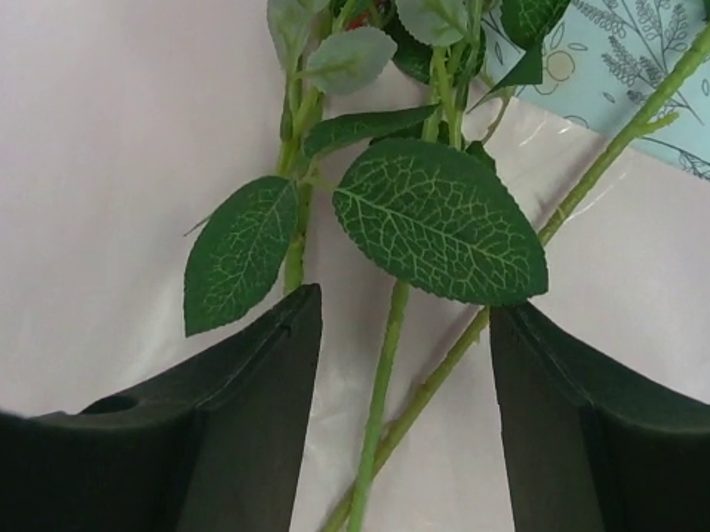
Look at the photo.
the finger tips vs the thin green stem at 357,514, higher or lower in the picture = higher
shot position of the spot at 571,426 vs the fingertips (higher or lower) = lower
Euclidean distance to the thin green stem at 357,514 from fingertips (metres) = 0.099
